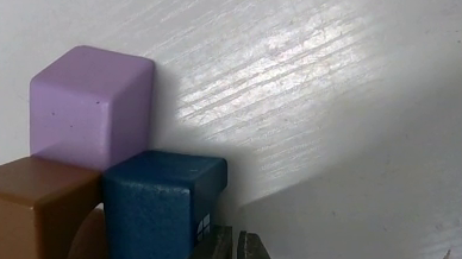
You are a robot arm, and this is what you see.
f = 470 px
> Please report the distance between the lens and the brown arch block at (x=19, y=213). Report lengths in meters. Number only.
0.120
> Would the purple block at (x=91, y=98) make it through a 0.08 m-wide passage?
yes
